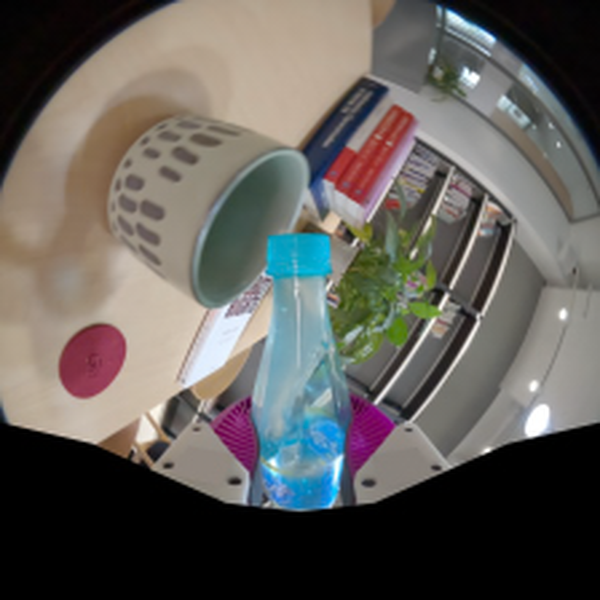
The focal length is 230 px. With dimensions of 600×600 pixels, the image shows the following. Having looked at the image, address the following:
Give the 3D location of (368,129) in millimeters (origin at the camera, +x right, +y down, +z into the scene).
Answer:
(98, -248, 265)

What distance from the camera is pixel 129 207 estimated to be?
0.261 ft

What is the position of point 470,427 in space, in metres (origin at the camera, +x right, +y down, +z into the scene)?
(1.983, 1.503, 1.847)

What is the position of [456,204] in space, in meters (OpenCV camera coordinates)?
(1.357, -0.822, 1.577)

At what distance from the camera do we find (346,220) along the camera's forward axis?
41.6 centimetres

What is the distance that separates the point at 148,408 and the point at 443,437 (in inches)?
111.07

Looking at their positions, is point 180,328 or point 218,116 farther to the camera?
point 180,328

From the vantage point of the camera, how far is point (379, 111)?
10.10 inches

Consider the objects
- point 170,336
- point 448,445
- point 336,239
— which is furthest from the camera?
point 448,445

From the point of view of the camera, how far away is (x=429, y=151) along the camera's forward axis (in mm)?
1522

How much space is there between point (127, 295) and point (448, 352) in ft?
7.353

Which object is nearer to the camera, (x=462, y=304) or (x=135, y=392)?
(x=135, y=392)

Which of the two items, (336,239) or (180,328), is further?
(336,239)

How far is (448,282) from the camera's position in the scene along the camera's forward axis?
162.4 cm

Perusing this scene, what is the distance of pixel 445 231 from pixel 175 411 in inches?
143.01

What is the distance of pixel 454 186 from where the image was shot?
156.0 cm

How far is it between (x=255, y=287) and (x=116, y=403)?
295mm

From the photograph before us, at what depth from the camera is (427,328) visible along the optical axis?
1.601m

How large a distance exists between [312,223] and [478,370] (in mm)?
2387

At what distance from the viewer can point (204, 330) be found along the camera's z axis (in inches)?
12.88

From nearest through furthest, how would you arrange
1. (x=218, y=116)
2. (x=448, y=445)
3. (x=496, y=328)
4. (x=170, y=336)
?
(x=218, y=116) → (x=170, y=336) → (x=496, y=328) → (x=448, y=445)

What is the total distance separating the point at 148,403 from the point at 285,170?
1.165ft

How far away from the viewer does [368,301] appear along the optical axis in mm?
442
